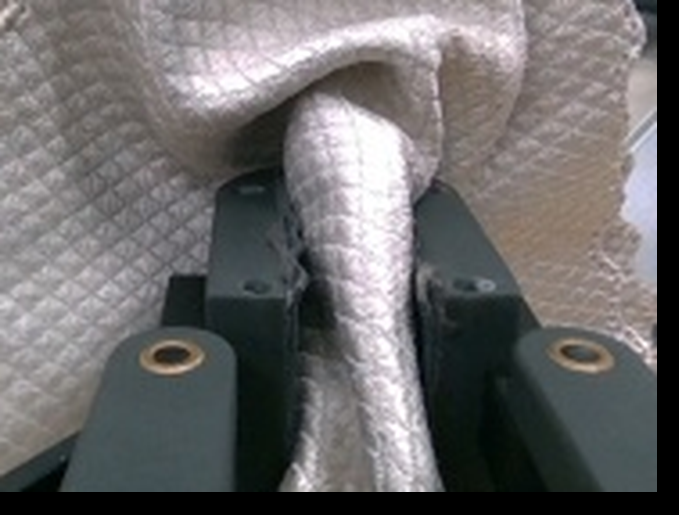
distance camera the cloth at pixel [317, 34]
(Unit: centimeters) 9.2 cm
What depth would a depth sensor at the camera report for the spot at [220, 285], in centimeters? 7.6 cm
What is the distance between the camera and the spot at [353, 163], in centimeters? 8.6 cm
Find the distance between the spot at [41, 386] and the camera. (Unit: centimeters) 9.7 cm
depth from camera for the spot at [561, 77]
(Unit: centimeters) 10.0 cm
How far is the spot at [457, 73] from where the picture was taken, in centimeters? 9.4 cm
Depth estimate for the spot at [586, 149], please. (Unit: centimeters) 10.5 cm
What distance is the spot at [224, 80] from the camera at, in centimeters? 8.8 cm
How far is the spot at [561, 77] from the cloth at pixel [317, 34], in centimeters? 3.2 cm
